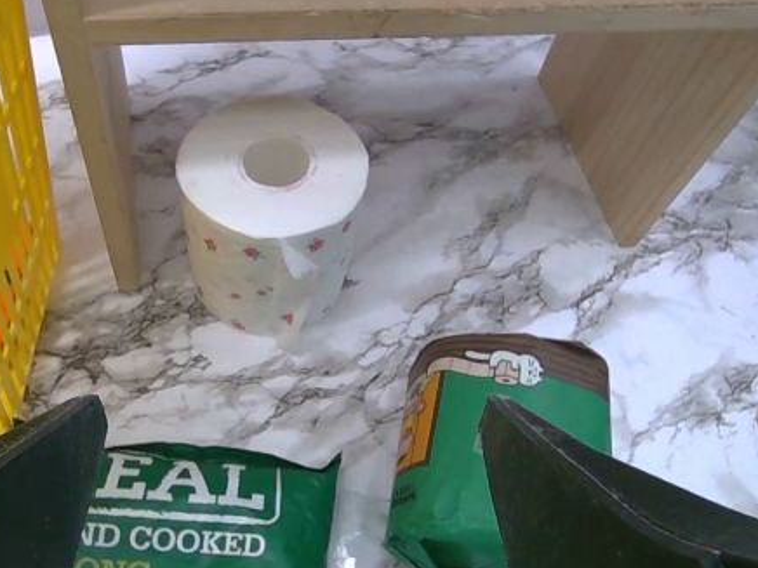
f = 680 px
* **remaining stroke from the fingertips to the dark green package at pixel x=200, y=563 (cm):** 5
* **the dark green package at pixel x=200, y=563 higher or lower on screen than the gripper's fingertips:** lower
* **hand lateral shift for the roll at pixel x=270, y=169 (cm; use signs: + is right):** -2
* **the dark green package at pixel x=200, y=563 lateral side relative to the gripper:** left
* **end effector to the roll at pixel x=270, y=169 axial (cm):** 25
